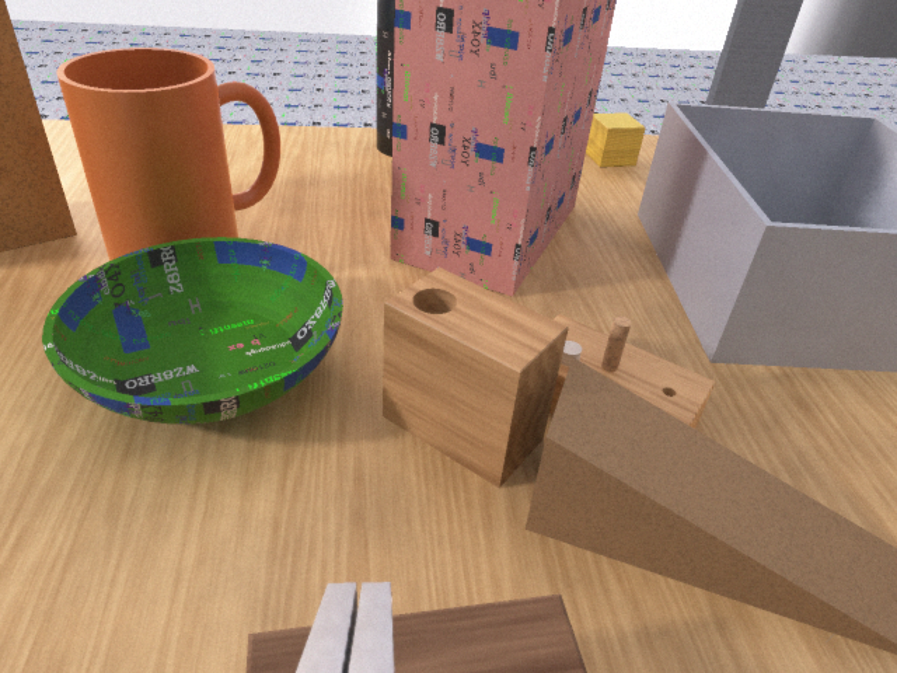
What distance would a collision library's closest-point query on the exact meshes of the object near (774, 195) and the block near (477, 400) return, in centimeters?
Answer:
11.3
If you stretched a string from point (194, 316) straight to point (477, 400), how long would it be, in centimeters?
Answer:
16.7
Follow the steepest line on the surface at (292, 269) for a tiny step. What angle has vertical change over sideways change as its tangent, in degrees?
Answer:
68
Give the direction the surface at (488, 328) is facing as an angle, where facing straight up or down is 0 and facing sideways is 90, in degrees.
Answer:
0
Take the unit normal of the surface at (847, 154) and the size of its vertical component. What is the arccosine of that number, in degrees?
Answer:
90
